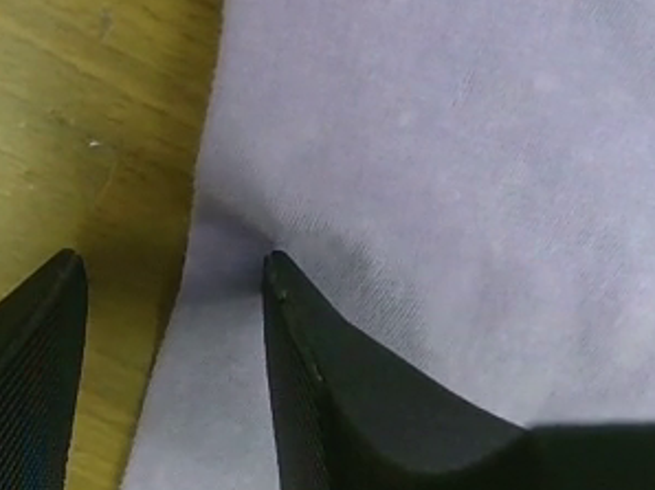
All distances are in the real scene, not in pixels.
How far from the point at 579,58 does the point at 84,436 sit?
112 mm

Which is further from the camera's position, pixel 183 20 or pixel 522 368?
pixel 522 368

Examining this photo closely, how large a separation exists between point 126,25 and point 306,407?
73 mm

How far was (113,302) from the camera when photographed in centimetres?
15.2

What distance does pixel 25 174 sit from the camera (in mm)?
141

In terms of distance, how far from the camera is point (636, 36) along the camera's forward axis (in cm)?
14.6

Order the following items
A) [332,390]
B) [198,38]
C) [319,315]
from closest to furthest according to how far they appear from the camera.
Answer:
[332,390], [319,315], [198,38]

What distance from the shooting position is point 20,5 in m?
0.130

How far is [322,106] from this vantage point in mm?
143

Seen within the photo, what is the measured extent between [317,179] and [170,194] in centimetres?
2.5

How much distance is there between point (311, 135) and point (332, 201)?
0.041 ft

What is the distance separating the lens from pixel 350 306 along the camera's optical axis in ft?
0.521

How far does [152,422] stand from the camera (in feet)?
0.536

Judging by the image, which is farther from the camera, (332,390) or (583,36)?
(583,36)

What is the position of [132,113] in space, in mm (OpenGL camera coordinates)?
(-32, 22, -139)

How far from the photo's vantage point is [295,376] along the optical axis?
102 millimetres

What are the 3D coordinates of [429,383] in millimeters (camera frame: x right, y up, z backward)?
(10, -14, -94)

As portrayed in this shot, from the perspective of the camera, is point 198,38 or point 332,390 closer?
point 332,390

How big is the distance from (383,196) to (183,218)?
3.5 centimetres

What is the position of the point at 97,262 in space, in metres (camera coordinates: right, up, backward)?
(-0.041, -0.003, -0.149)

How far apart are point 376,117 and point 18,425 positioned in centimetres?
7.8

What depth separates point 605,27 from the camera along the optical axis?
5.69 inches

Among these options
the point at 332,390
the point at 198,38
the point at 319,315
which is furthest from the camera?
the point at 198,38
